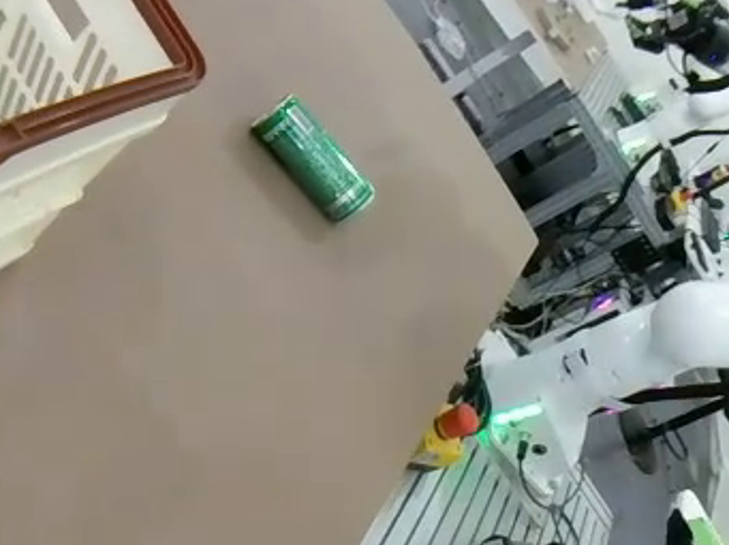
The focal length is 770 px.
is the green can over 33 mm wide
yes
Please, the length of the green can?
~130 mm
